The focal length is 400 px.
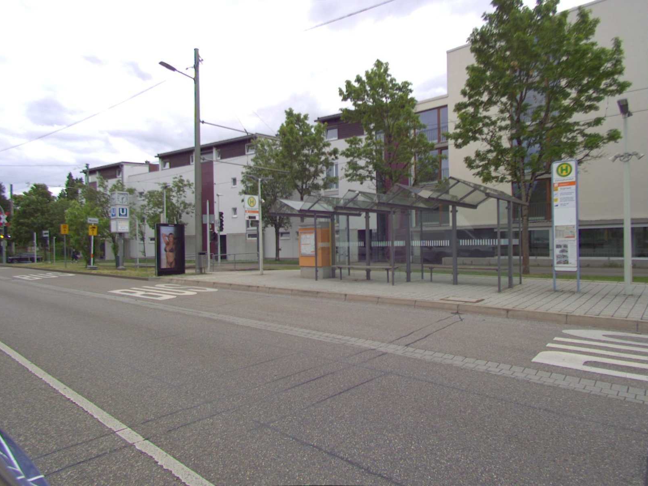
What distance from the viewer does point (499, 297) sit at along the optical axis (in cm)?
928

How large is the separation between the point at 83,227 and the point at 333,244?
19.1m

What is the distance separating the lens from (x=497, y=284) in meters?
11.4

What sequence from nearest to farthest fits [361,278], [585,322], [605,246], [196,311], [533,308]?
[585,322]
[533,308]
[196,311]
[361,278]
[605,246]

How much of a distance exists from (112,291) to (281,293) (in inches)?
277

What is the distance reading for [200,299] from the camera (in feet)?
39.1

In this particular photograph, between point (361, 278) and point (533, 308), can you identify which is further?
point (361, 278)

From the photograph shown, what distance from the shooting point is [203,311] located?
9857 millimetres

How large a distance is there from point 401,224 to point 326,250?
50.1 ft

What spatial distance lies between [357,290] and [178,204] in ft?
113

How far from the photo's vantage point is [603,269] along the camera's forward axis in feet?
60.9

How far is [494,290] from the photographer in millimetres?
10120

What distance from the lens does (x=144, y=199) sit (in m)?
45.1

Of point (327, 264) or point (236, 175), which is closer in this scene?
point (327, 264)

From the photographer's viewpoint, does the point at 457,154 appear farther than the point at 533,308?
Yes

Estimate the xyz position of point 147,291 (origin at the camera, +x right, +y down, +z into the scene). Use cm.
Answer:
(-618, 166, 1410)

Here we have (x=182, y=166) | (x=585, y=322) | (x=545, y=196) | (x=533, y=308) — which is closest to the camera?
(x=585, y=322)

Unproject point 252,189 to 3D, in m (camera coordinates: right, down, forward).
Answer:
(-5.47, -3.99, 30.96)

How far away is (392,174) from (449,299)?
494 inches

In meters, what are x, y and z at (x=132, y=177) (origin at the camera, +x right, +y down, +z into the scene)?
(-21.95, -7.32, 46.29)

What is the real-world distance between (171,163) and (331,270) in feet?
108

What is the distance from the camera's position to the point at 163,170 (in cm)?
4288

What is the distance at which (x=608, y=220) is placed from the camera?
19661 millimetres
